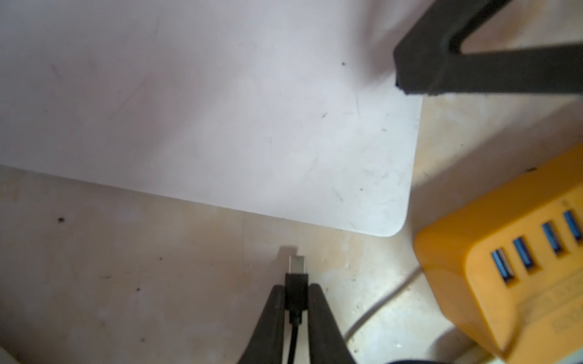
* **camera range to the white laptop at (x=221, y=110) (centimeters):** 9.1
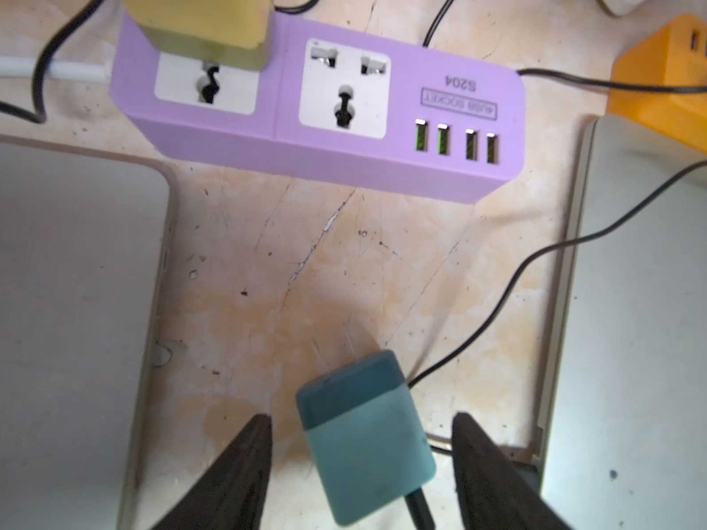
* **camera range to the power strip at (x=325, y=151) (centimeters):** 11.2
